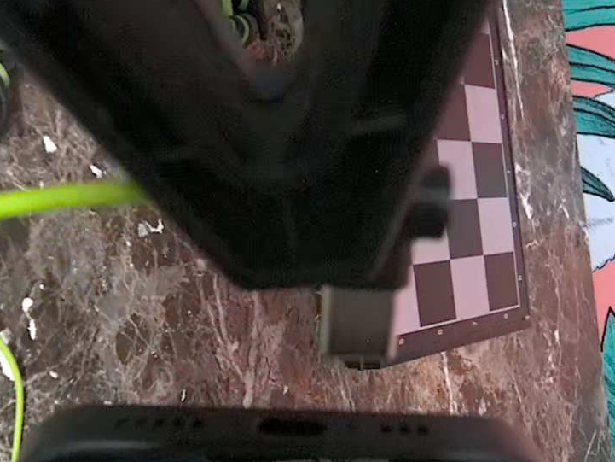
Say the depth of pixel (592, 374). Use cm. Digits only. 48.2
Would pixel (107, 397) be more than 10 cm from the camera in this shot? yep
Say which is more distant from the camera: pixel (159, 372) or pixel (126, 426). pixel (159, 372)
